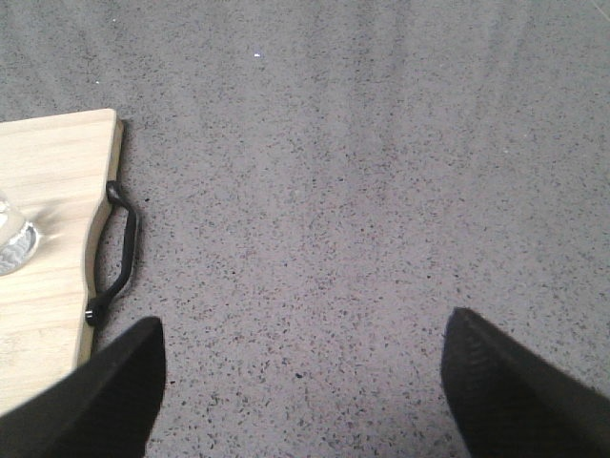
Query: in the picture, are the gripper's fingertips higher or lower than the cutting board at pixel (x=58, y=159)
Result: The gripper's fingertips are lower in the picture.
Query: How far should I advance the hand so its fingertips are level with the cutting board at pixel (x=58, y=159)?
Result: Approx. 10.2 inches.
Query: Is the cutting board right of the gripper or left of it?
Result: The cutting board? left.
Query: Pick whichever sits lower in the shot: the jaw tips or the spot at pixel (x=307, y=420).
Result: The spot at pixel (x=307, y=420) is lower in the shot.
